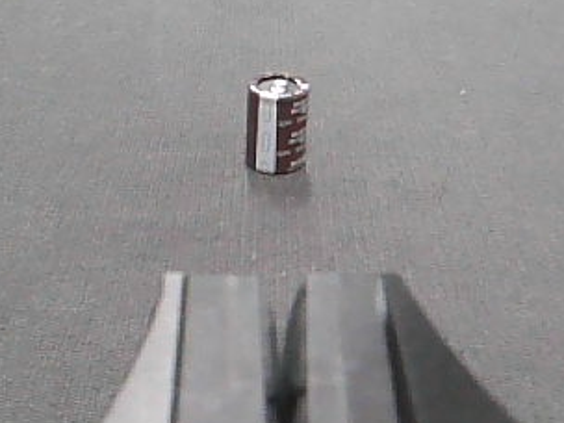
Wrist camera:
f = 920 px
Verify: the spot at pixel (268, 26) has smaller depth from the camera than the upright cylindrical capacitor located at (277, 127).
no
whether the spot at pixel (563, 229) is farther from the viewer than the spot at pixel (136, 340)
yes
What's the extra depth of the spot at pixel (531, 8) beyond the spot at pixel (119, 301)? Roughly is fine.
31 cm
